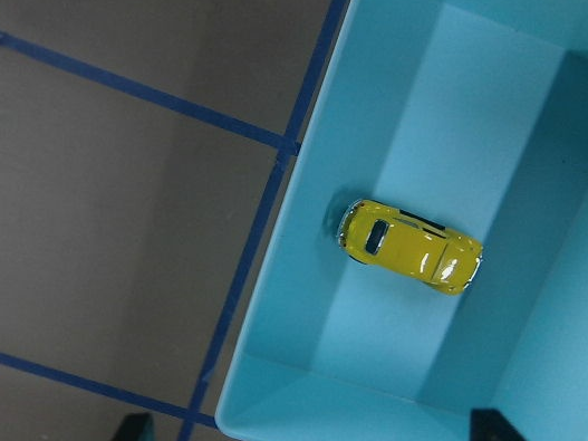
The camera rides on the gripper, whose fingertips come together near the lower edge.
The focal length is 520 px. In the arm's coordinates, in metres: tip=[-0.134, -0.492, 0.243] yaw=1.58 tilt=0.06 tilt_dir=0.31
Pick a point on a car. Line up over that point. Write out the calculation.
Car: at (381, 235)
Where the gripper would land: (280, 255)
Offset right in the image ≈ 0.071 m
Offset up in the image ≈ 0.019 m
Image right, in the arm's axes = (cos(yaw), sin(yaw)) = (cos(1.58), sin(1.58)) = (-0.009, 1.000)
Image up, in the arm's axes = (-sin(yaw), cos(yaw)) = (-1.000, -0.009)
Move = offset right * image right + offset up * image up = 0.071 * (-0.009, 1.000) + 0.019 * (-1.000, -0.009) = (-0.020, 0.071) m
New position = tip + move = (-0.134, -0.492) + (-0.020, 0.071) = (-0.154, -0.421) m
Distance to move = sqrt((-0.020)^2 + 0.071^2) = 0.074 m
Lined up already (within 0.02 m)? 0.074 >= 0.02, so no
